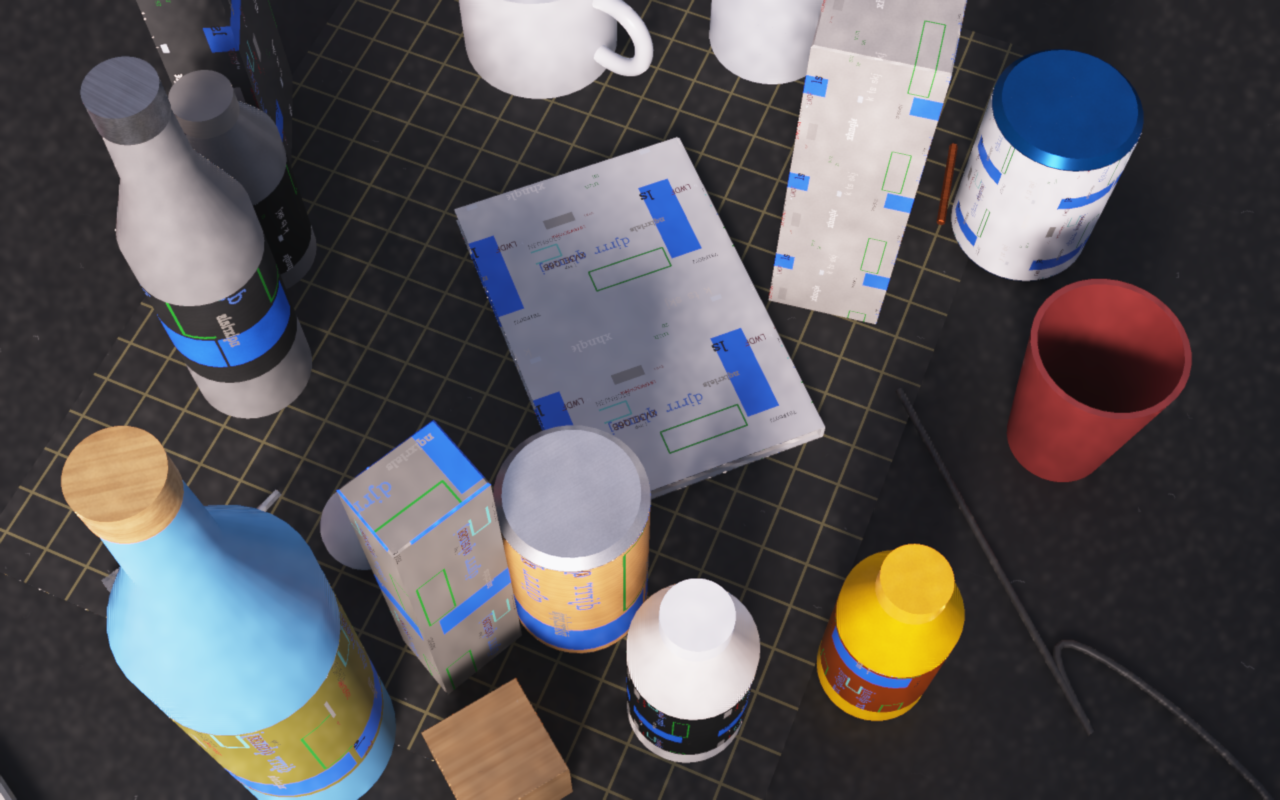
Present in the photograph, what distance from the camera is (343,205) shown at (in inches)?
32.41

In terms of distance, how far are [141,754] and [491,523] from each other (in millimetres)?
236

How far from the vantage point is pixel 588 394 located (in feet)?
2.49

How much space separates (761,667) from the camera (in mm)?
707

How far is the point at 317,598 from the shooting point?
0.52m

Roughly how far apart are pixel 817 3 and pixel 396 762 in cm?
45.6

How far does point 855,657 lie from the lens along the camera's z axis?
0.63 m

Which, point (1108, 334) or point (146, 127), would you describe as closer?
point (146, 127)

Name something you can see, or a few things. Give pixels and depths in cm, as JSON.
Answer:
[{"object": "book", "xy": [639, 316], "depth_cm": 77.9}]

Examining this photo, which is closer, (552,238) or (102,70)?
(102,70)

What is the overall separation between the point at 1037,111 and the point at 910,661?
281 millimetres

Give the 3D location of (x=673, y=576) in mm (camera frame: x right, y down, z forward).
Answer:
(16, 87, 727)

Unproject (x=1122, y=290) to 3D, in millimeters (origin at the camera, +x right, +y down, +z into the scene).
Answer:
(227, -51, 695)

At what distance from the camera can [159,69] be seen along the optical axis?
0.87 meters

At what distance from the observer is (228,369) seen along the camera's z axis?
0.72 m

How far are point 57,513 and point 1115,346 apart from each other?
1.742 ft

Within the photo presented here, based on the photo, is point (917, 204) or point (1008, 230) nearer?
point (1008, 230)

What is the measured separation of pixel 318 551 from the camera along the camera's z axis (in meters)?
0.73
